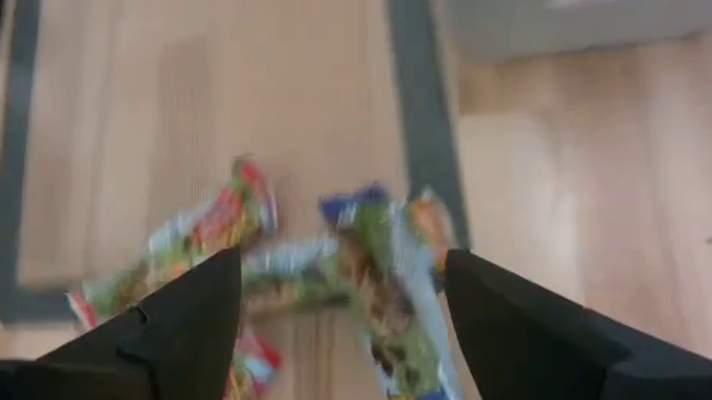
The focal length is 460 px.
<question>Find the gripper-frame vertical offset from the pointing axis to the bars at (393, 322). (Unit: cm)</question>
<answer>down: 7</answer>
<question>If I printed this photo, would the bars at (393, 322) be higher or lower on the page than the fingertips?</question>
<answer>lower</answer>
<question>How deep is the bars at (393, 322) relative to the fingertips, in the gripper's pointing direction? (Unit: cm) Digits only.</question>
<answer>8</answer>
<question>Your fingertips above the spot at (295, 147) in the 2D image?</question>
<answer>no</answer>
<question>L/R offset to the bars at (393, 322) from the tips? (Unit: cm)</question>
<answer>right: 3</answer>
